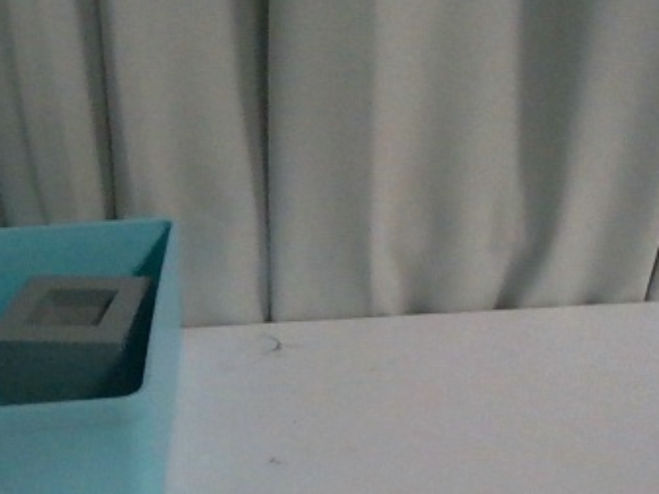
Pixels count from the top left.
camera to the surface at (342, 98) distance pls
1: 117.6 cm
2: 55.9 cm
3: 26.6 cm
Answer: 2
camera to the surface at (214, 275) distance pls
1: 124.5 cm
2: 63.2 cm
3: 32.0 cm
Answer: 2
camera to the surface at (361, 477) distance pls
1: 81.4 cm
2: 29.4 cm
3: 48.9 cm
4: 135.5 cm
Answer: 3
camera to the surface at (642, 398) distance pls
1: 123.7 cm
2: 83.4 cm
3: 183.6 cm
4: 56.2 cm
Answer: 4
